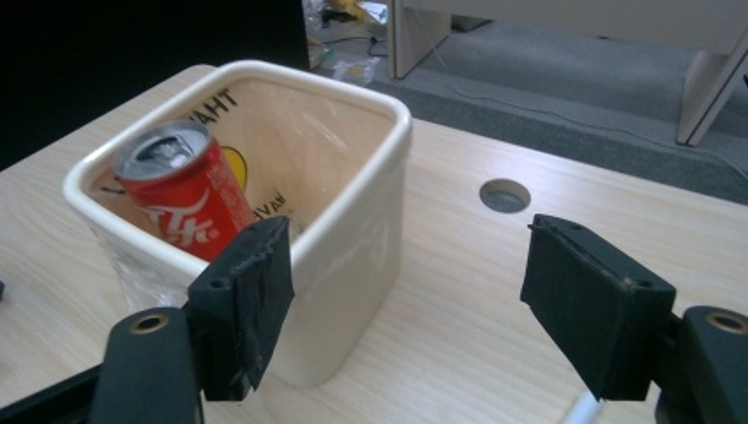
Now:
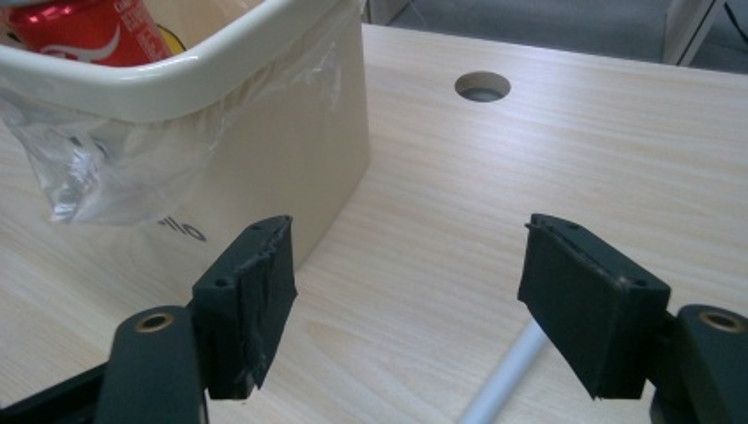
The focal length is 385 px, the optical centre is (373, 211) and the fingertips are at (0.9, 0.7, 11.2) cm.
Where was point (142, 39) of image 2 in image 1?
[223, 193]
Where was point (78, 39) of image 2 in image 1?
[176, 200]
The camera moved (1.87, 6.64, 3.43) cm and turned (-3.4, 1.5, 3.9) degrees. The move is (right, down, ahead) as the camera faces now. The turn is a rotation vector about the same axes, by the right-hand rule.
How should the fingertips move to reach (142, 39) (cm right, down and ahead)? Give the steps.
In image 1: (223, 193)
Lens distortion: small
Without the rotation = (223, 193) rotated by (3.4, -1.5, -3.9) degrees = (209, 180)
Disparity in y = 180 - 39 = 141 px
Pixels from centre = 180 - 211 = -31 px
Depth = (focal length * move down - pixels from centre * move ahead) / disparity = (385 * 6.64 - (-31) * 3.43) / 141 = (2556.4 - (-106.33)) / 141 = 2662.73 / 141 = 18.9 cm
Right of the camera: about -11.5 cm
Down from the camera: about -8.5 cm
From the fingertips = (right, down, depth) - fingertips = (-11.5, -8.5, 18.9) - (0.9, 0.7, 11.2) = (-12.4, -9.2, 7.7) cm
Would the fingertips close on that exact spot? no
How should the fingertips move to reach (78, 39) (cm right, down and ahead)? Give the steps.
In image 1: (176, 200)
Lens distortion: small
Without the rotation = (176, 200) rotated by (3.4, -1.5, -3.9) degrees = (162, 191)
Disparity in y = 191 - 39 = 152 px
Pixels from centre = 191 - 211 = -20 px
Depth = (focal length * move down - pixels from centre * move ahead) / disparity = (385 * 6.64 - (-20) * 3.43) / 152 = (2556.4 - (-68.6)) / 152 = 2625 / 152 = 17.3 cm
Right of the camera: about -13.4 cm
Down from the camera: about -7.8 cm
From the fingertips = (right, down, depth) - fingertips = (-13.4, -7.8, 17.3) - (0.9, 0.7, 11.2) = (-14.3, -8.5, 6.1) cm
Would the fingertips close on that exact spot? no
